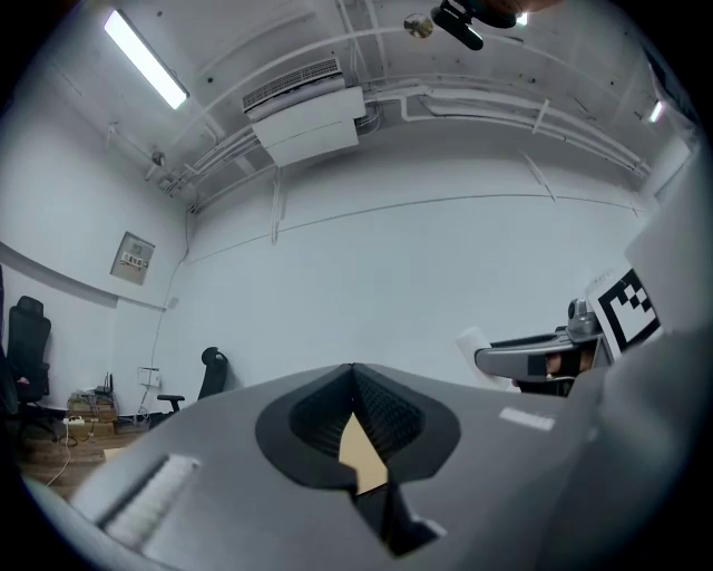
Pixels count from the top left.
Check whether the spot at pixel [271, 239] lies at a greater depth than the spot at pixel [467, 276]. yes
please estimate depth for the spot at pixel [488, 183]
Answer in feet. 3.7 ft
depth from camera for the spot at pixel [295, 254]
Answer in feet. 4.3 ft
